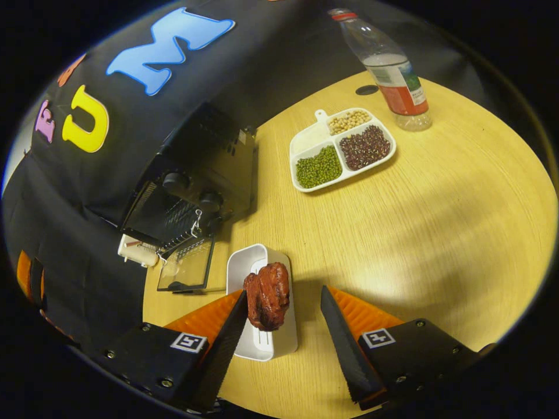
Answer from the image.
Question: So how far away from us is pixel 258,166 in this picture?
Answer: About 15.3 inches

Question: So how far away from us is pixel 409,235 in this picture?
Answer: About 5.8 inches

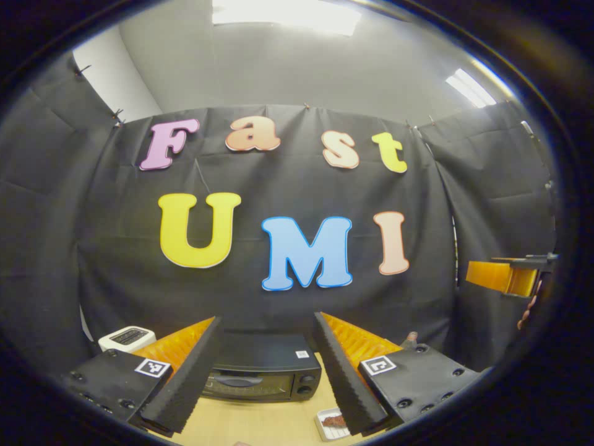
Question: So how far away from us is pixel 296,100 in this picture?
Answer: About 78.8 inches

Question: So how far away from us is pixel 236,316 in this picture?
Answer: About 25.9 inches

